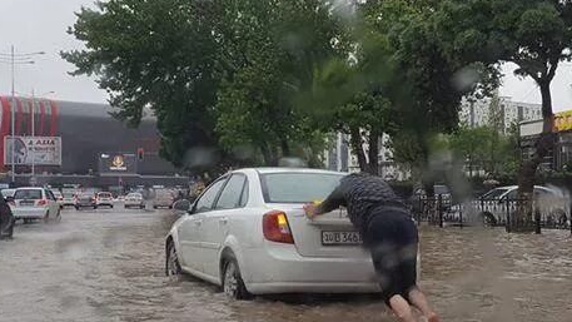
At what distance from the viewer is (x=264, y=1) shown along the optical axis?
104ft

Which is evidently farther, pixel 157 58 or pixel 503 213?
pixel 157 58

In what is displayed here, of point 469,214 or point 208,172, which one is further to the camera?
point 208,172

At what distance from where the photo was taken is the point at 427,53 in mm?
23354

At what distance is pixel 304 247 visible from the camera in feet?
26.6

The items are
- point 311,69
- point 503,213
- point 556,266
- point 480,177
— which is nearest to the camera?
point 556,266

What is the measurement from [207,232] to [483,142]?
50974 millimetres

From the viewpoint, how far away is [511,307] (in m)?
9.15

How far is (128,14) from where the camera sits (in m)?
34.8

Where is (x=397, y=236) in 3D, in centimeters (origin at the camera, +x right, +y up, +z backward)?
(86, -58, -728)

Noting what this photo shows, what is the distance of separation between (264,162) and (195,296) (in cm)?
2626

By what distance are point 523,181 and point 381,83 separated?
6.06 metres

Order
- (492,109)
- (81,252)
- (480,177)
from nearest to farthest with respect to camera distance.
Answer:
(81,252), (480,177), (492,109)

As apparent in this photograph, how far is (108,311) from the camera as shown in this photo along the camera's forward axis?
29.2ft

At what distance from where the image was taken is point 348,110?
93.8 feet

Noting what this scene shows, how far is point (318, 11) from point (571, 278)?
2021cm

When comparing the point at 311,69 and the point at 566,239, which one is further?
the point at 311,69

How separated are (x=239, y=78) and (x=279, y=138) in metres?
2.68

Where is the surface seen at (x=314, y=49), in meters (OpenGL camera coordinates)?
(0.90, 3.50, -29.65)

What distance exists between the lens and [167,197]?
194ft

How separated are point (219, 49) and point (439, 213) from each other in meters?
13.0

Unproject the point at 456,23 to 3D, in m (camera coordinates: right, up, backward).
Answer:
(3.95, 3.20, -21.88)

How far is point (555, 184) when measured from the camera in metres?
31.7
